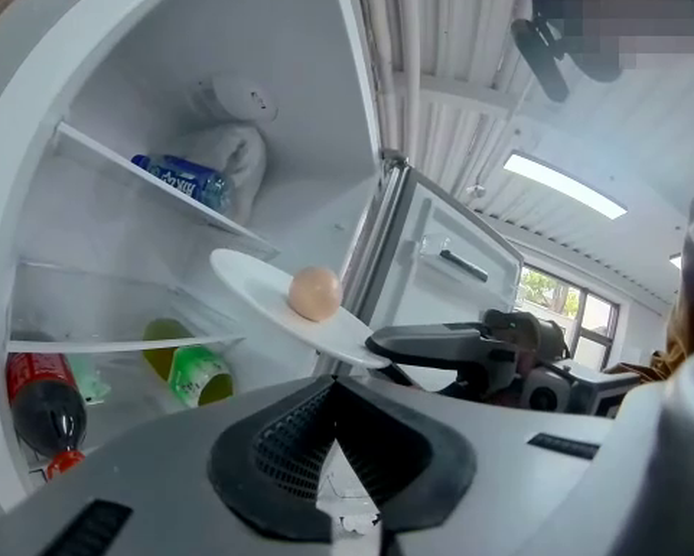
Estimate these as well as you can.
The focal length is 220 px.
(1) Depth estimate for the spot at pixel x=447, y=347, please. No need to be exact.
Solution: 0.14 meters or so.
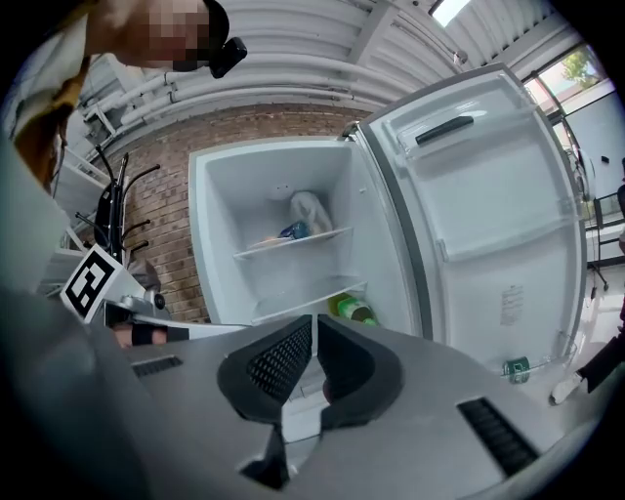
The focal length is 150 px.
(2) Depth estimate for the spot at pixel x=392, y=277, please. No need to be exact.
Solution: 0.39 meters or so.
